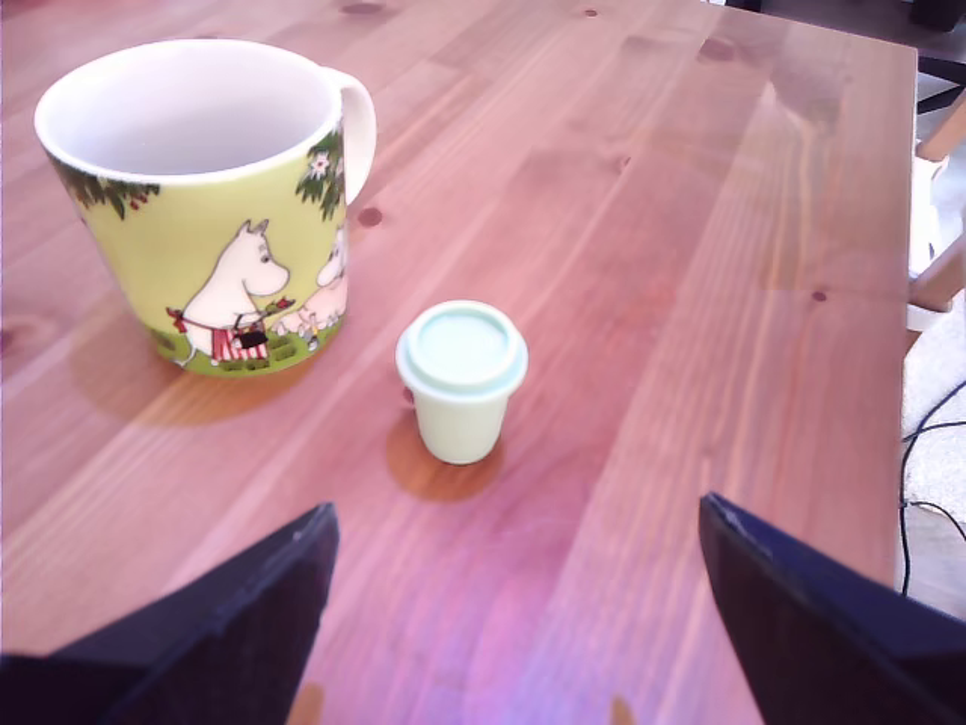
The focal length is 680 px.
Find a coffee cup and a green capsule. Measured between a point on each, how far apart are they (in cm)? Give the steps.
Coffee cup: at (206, 197), depth: about 17.1 cm
Green capsule: at (462, 379), depth: about 17.9 cm
Offset in the image plane: about 7.9 cm
Depth offset = 17.9 - 17.1 = 0.8 cm
Straight-line distance = sqrt(offset in the image plane^2 + depth offset^2) = sqrt(7.9^2 + 0.8^2) = 7.9 cm
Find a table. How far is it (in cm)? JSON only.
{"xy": [679, 301], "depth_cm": 26.9}
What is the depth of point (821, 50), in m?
0.449
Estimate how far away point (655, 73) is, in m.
0.410
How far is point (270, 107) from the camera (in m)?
0.226
